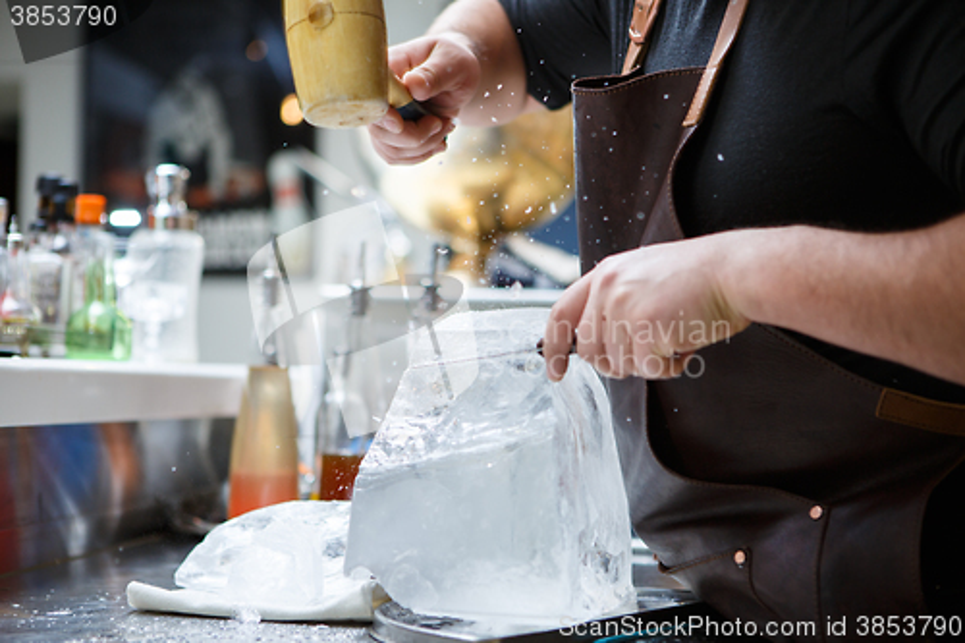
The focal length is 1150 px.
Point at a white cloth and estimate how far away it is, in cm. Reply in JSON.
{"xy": [271, 570], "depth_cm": 79.1}
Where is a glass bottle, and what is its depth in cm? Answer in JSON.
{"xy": [350, 396], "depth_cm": 120.1}
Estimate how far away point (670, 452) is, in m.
0.76
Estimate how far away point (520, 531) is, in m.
0.72
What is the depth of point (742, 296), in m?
0.65
